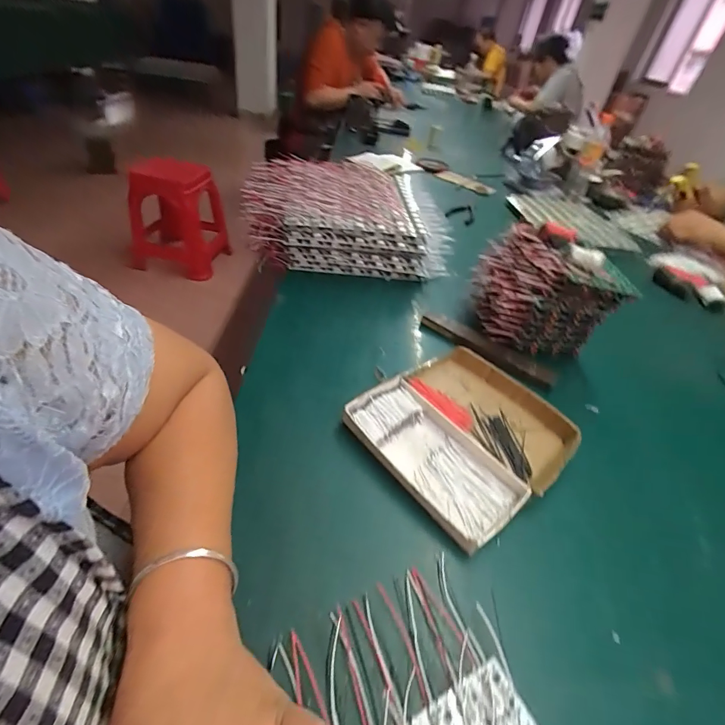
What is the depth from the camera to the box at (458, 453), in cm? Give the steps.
Edges: (367, 390), (501, 532)
Physical span parallel to the image plane ≈ 22.2 cm
Span in the image = √((501 - 367)² + (532 - 390)²) = 195 px
Focal length ≈ 390 px
Distance from the camera = focal length · physical span / span in the image = 390 · 22.2 / 195 = 44.4 cm
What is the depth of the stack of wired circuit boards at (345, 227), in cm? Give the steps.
Edges: (241, 206), (447, 227)
Physical span parallel to the image plane ≈ 40.7 cm
Span in the image = √((447 - 241)² + (227 - 206)²) = 207 px
Distance from the camera = focal length · physical span / span in the image = 390 · 40.7 / 207 = 76.7 cm
